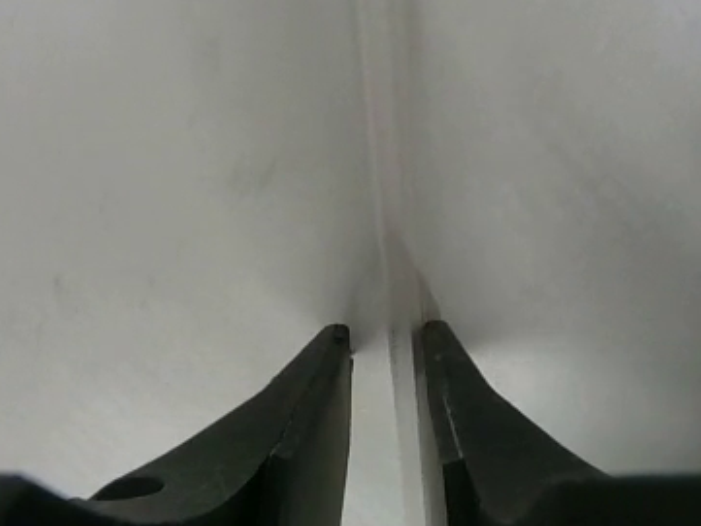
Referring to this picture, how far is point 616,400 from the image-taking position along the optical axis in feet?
0.49

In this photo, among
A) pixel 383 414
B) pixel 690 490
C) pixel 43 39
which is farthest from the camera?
pixel 383 414

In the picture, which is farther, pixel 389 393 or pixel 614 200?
pixel 389 393

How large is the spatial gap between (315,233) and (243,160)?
0.75 inches

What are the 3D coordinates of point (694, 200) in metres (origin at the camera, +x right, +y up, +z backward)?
(0.059, 0.011, -0.128)

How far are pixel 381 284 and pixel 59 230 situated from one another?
65 mm

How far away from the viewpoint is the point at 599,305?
14.0 centimetres

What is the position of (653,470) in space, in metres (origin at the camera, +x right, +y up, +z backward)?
(0.063, -0.043, -0.154)

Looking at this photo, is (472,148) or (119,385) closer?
(472,148)

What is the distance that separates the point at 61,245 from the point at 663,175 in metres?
0.12

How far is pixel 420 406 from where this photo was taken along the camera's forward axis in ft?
0.50

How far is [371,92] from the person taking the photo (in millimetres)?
131

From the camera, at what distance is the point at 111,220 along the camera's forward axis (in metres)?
0.15

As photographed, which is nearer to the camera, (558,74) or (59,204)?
(558,74)

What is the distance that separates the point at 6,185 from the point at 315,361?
0.08 meters

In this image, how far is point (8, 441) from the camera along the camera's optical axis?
0.19 metres

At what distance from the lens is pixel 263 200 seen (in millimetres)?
145

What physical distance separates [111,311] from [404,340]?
0.06 metres

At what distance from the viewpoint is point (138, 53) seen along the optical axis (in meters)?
0.14

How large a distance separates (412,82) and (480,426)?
0.206 ft

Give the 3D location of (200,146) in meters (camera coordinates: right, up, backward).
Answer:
(-0.027, 0.021, -0.142)

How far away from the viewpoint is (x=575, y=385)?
0.15 meters

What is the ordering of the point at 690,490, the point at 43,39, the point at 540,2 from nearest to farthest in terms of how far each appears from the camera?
the point at 690,490, the point at 540,2, the point at 43,39
